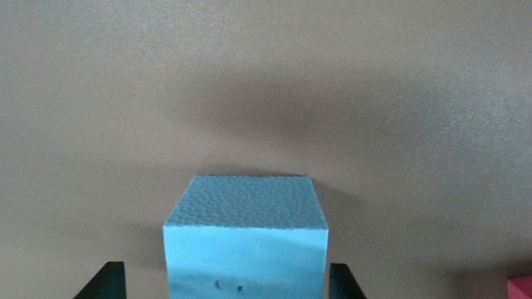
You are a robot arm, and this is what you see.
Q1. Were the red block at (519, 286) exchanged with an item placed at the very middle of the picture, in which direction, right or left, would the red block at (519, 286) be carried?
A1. Left.

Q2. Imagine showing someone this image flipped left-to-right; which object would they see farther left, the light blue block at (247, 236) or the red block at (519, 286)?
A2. The red block.

